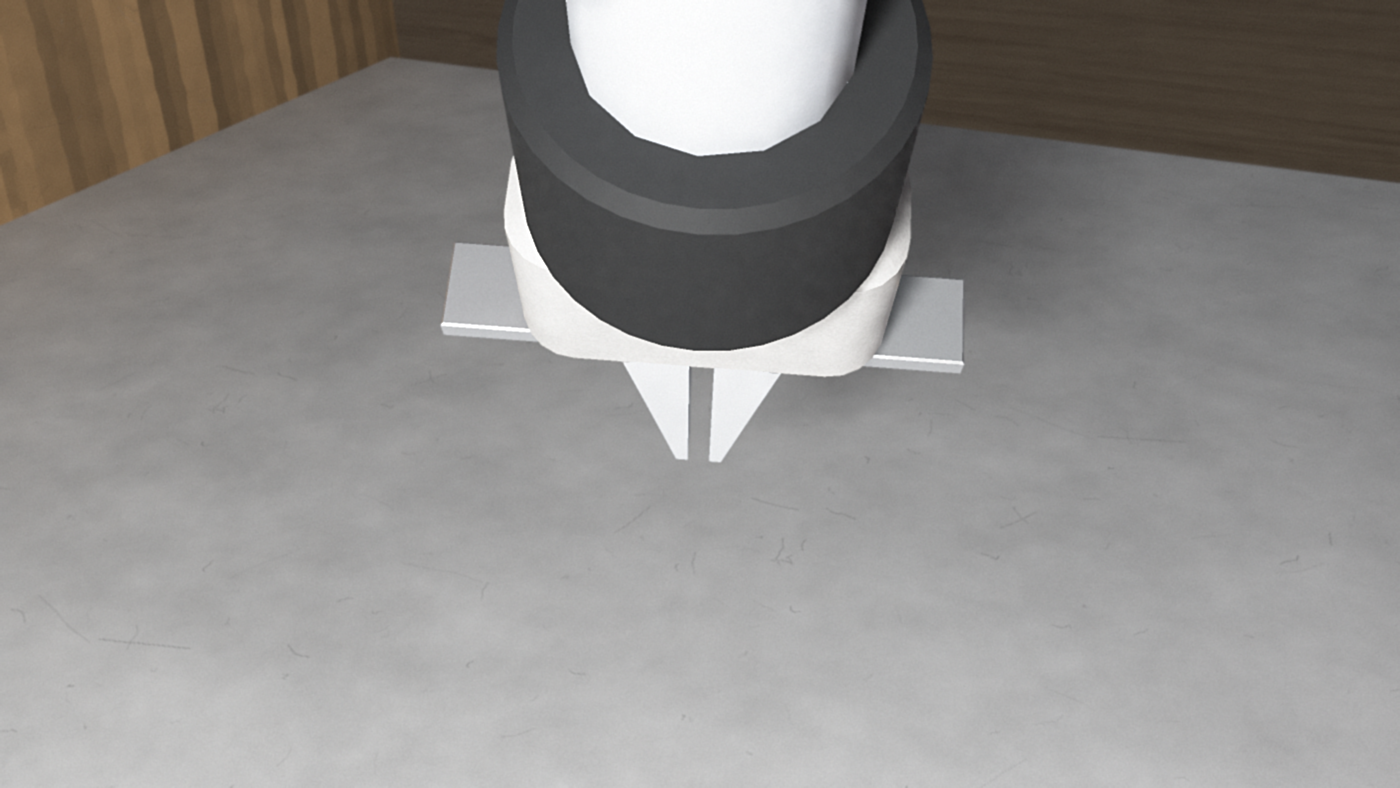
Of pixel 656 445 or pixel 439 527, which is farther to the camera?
pixel 656 445

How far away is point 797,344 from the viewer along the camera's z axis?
32.2 centimetres

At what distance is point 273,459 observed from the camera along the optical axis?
2.309 ft

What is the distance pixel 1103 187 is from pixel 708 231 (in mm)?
773

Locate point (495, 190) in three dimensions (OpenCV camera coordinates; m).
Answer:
(-0.136, -0.135, 1.001)

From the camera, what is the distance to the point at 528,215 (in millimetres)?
284

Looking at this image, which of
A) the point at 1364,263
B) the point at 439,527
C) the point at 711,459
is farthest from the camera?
the point at 1364,263

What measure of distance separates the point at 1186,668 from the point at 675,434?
24.4cm

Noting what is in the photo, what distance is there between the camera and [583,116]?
9.75 inches

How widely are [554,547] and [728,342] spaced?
36.4cm

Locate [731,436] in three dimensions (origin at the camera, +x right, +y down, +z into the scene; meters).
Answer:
(0.009, 0.012, 0.412)

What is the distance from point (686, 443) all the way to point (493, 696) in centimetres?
17.7

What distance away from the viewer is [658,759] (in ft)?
1.694

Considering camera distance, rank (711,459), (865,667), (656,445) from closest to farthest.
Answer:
(711,459)
(865,667)
(656,445)

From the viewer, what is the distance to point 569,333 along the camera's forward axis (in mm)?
326

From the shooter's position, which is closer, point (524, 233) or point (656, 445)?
point (524, 233)

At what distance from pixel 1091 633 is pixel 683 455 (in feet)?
0.717

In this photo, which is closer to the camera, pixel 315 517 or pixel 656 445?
pixel 315 517

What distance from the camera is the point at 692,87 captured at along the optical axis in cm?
22.8

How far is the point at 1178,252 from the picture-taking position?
2.858ft

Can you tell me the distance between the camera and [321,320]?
2.739 feet

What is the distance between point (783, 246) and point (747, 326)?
29 mm

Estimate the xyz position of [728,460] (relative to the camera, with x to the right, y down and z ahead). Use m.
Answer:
(0.013, 0.030, 0.687)
